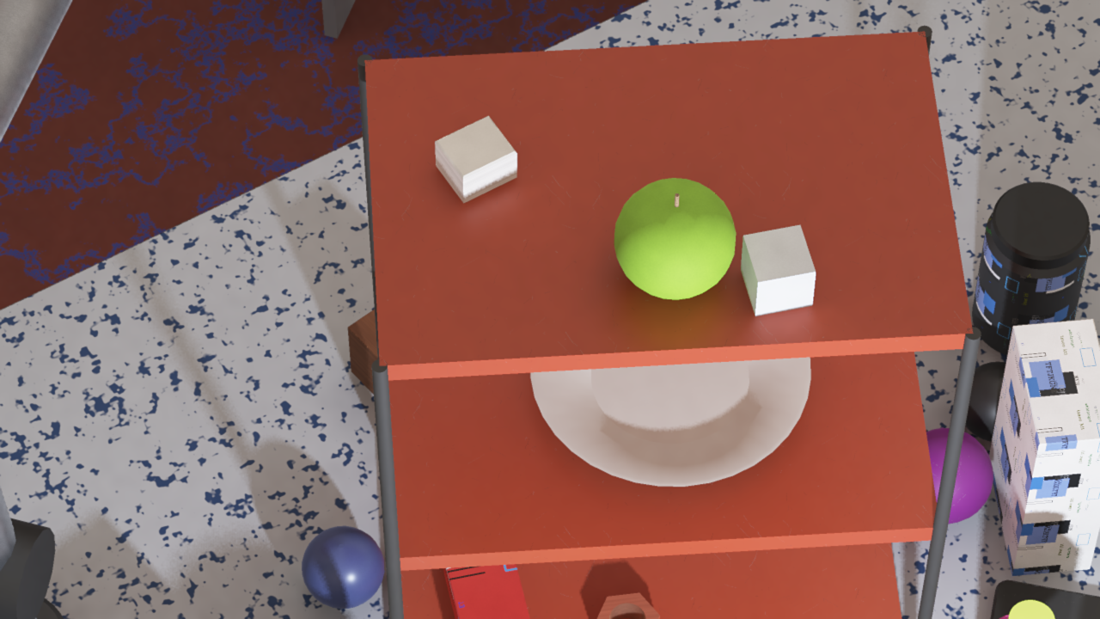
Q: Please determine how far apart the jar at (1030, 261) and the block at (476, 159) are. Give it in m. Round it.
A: 0.5 m
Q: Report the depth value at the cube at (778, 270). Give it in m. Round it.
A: 2.1 m
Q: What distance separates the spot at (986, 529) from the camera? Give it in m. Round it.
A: 2.6 m
